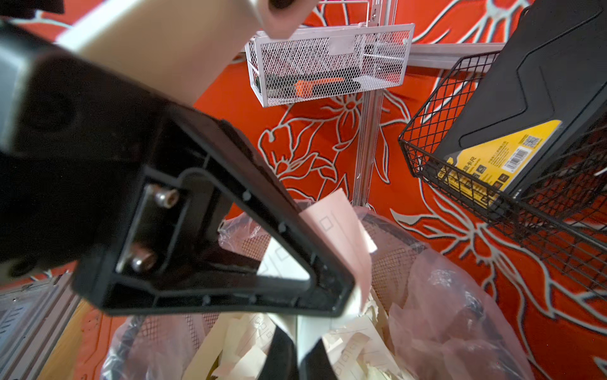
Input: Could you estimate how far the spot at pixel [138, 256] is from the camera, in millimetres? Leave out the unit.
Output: 65
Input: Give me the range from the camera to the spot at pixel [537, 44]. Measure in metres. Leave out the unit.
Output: 0.185
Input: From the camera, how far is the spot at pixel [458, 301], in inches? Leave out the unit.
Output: 5.7
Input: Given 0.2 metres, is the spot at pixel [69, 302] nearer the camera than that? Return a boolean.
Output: False
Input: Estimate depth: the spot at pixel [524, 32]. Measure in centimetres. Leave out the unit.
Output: 19.4
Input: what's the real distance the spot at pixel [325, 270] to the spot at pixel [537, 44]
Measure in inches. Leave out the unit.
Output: 10.6
